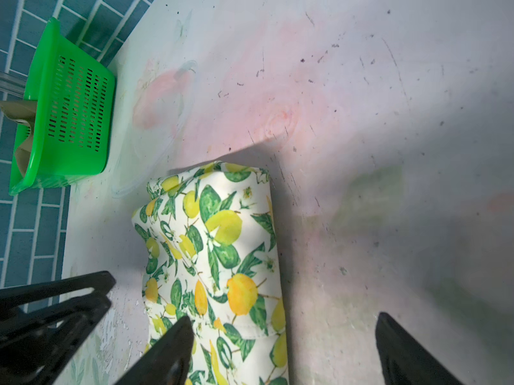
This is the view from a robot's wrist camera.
Operator: How far is the cream lemon-print skirt @ (x=203, y=225) from the end of the gripper fingers? In mm, please.
Robot: Straight-line range from the fingertips to the cream lemon-print skirt @ (x=203, y=225): 89 mm.
